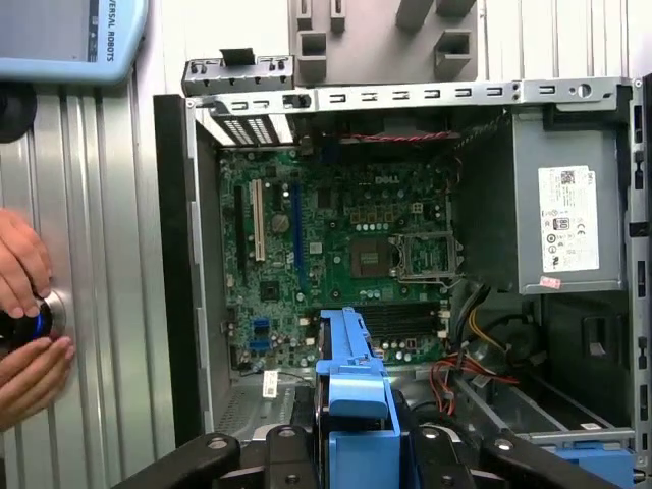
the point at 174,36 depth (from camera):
0.449 metres.
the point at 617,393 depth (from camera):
0.319 metres.
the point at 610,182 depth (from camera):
0.296 metres.
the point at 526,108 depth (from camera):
0.293 metres.
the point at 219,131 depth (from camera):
0.376 metres.
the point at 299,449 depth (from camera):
0.100 metres.
